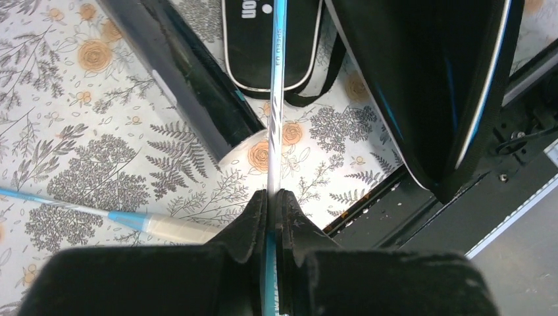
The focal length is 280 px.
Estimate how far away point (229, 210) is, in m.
0.336
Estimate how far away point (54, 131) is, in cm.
33.1
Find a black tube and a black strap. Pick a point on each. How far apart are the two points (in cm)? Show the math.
Black tube: at (198, 88), depth ≈ 28.6 cm
Black strap: at (299, 101), depth ≈ 33.9 cm
Gap across the image ≈ 10.5 cm
Depth gap = 33.9 - 28.6 = 5.3 cm
Total distance = √(gap across the image² + depth gap²) = √(10.5² + 5.3²) = 11.8 cm
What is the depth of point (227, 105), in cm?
28.5
